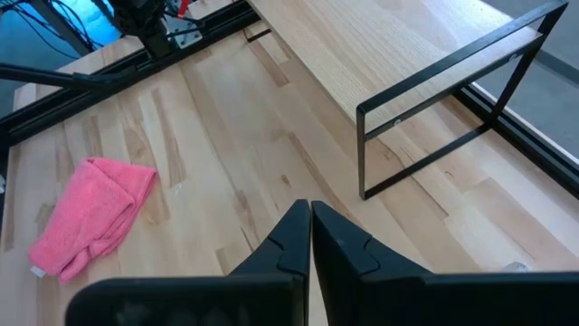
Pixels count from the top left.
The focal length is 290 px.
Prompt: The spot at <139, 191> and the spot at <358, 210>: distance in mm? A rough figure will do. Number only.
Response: 329

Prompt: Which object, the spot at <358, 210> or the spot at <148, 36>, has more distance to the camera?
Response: spot at <148, 36>

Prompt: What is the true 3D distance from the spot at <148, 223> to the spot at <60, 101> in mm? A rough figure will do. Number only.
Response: 374

